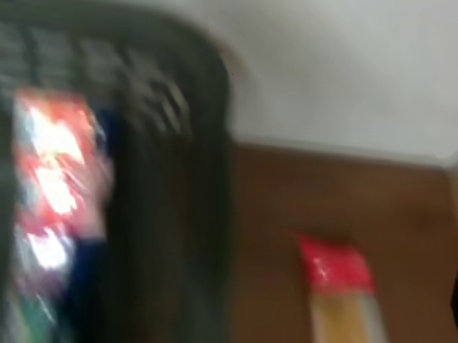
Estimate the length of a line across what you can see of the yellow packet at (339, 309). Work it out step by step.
Real size ≈ 8.1 cm
Endpoints: (310, 314), (378, 303)
Size in the image = √((378 - 310)² + (314 - 303)²) = 69 px
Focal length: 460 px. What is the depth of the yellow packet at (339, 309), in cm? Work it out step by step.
Depth = focal length × real size / size in the image = 460 × 8.1 / 69 = 54.0 cm
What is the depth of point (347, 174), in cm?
64.7
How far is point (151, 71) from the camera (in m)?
0.35
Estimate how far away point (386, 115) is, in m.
0.58
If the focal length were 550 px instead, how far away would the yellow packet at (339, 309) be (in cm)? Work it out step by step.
Depth = focal length × real size / size in the image = 550 × 8.1 / 69 = 64.6 cm
